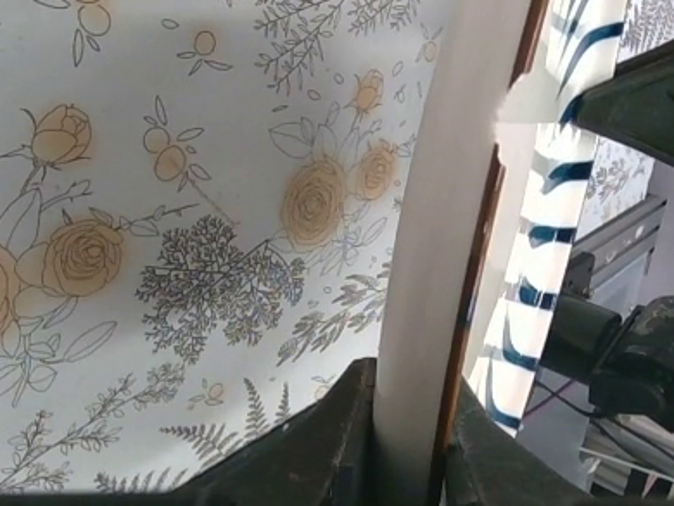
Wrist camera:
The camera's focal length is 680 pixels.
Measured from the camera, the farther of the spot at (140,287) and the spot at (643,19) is the spot at (643,19).
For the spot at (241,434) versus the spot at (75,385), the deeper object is the spot at (241,434).
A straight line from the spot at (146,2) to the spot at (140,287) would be 9.4 cm long.
